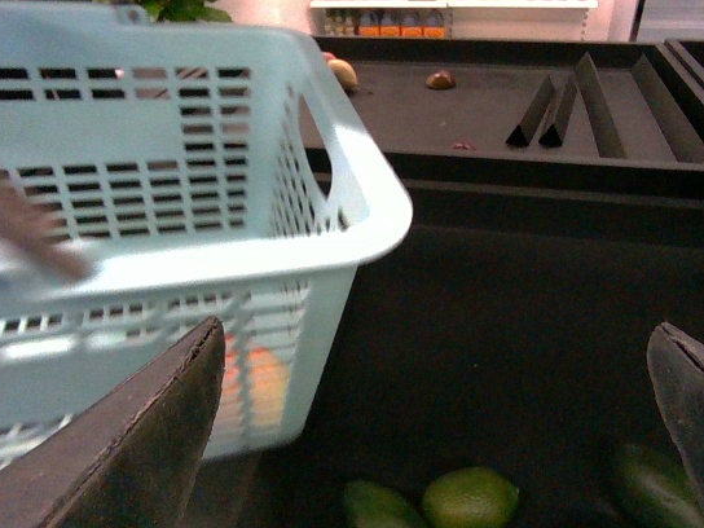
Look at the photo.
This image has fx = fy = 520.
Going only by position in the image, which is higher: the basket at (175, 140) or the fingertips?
the basket at (175, 140)

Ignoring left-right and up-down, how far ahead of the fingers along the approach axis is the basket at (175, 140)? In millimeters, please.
304 millimetres

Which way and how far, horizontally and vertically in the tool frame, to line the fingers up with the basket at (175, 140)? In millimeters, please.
left by 180 millimetres; down by 75 millimetres

